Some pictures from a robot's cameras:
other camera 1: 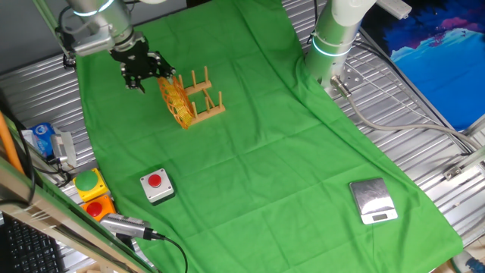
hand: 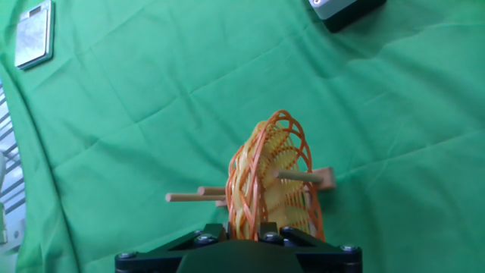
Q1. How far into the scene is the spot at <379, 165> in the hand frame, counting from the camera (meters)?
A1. 0.362 m

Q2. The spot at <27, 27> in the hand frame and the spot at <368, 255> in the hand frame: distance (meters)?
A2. 0.761 m

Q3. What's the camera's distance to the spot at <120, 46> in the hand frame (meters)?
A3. 0.584 m

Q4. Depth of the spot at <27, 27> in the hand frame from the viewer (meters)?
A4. 0.712 m

